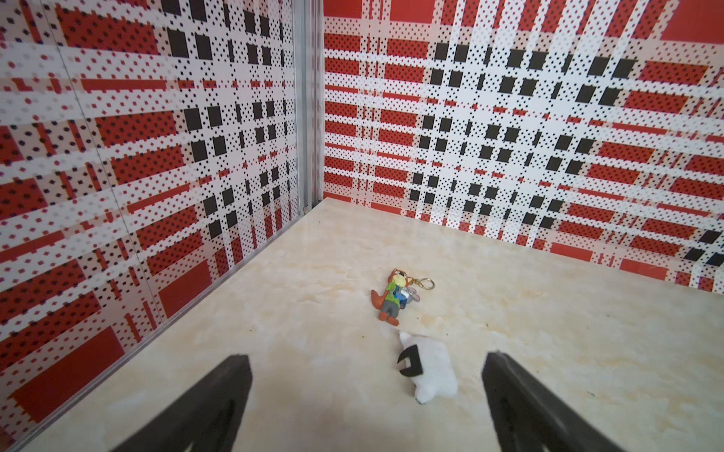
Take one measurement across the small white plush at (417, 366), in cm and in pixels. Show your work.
Real size ~ 4.6 cm
Opposite edges: (400, 372), (449, 356)
Apparent size = sqrt((449 - 400)**2 + (372 - 356)**2) = 52 px
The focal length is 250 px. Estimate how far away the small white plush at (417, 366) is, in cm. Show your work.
Depth = focal length * real size / apparent size = 250 * 4.6 / 52 = 22.1 cm
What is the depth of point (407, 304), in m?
0.311
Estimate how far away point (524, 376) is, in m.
0.080
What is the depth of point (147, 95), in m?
0.237
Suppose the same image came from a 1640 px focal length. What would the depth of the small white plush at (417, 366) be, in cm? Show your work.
Depth = focal length * real size / apparent size = 1640 * 4.6 / 52 = 145.1 cm
